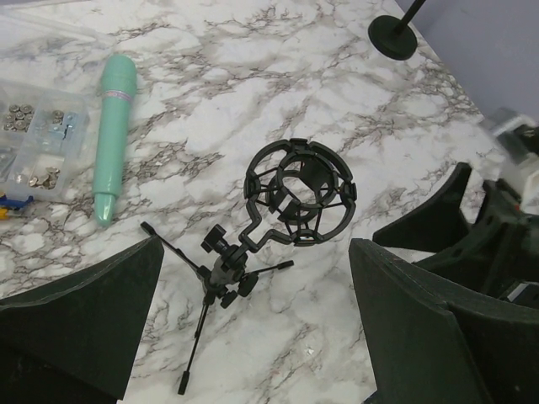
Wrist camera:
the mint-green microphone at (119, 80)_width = 3.2 cm
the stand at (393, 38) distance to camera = 67.4 cm
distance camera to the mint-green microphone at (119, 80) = 43.1 cm
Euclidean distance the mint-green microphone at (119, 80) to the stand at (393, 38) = 54.5 cm
